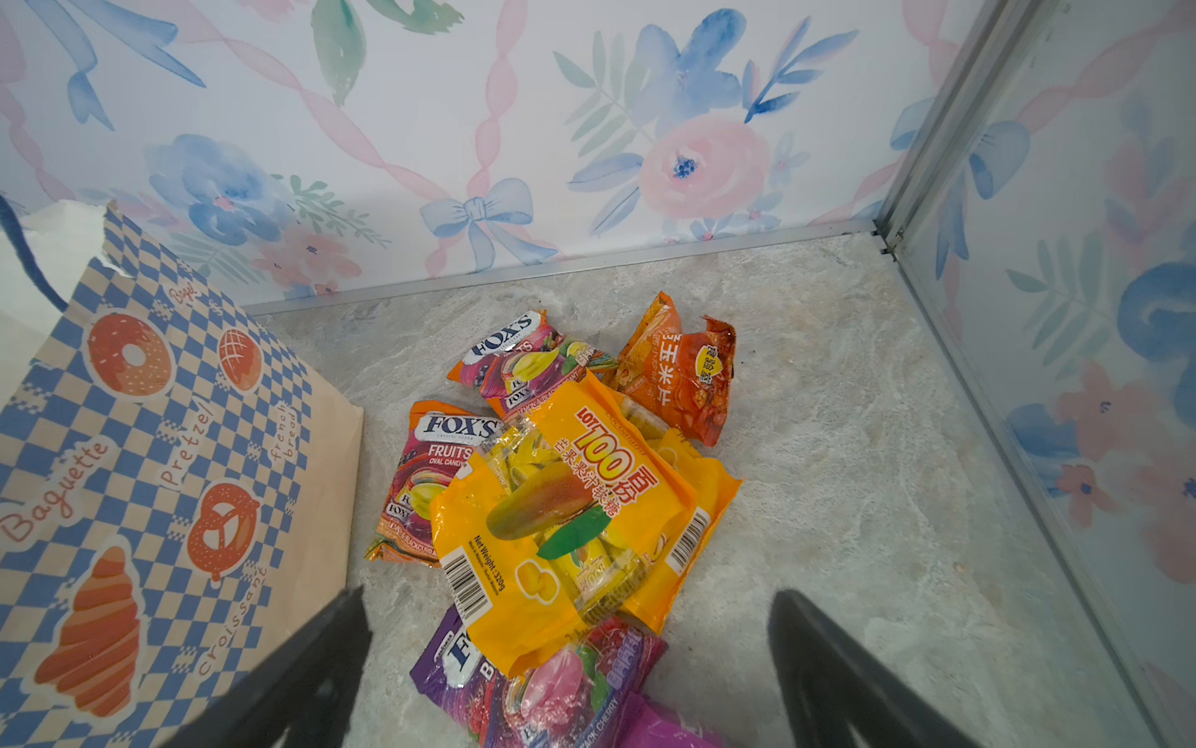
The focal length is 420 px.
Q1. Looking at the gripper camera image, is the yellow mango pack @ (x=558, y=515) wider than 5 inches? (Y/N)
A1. Y

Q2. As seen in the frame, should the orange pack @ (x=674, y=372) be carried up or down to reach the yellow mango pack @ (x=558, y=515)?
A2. down

